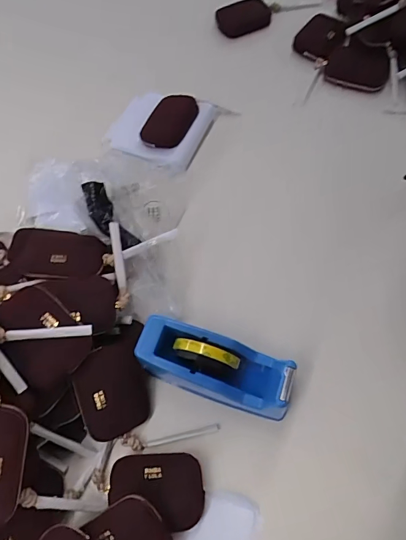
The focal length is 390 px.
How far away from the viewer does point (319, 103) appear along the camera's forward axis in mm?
776

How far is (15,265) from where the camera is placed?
0.570 m

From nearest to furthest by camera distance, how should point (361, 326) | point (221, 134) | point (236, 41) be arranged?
point (361, 326) → point (221, 134) → point (236, 41)

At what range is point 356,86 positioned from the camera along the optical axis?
759 mm

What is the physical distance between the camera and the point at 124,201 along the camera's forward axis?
622 millimetres

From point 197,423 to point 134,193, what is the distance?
1.189ft

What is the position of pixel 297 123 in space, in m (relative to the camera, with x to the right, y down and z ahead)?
(0.190, -0.296, 0.780)

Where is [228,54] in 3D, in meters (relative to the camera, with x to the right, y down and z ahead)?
(0.054, -0.463, 0.826)

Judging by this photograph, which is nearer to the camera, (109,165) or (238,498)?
(238,498)

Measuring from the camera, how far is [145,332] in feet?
1.597

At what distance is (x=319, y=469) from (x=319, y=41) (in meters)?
0.797

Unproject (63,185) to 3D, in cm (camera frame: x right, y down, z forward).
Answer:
(-22.8, -13.9, 63.1)

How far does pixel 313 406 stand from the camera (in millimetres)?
528

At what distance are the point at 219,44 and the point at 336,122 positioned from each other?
0.300 meters

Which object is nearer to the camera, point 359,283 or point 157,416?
point 157,416

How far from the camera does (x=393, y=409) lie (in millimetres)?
519

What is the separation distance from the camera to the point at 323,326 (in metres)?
0.612

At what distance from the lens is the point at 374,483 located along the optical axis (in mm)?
485

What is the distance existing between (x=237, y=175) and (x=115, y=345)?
415 mm

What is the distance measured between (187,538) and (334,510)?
18.2cm

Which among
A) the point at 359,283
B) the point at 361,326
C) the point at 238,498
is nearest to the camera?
the point at 238,498

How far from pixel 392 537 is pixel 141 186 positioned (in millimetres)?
585

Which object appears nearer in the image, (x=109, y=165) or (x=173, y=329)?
(x=173, y=329)
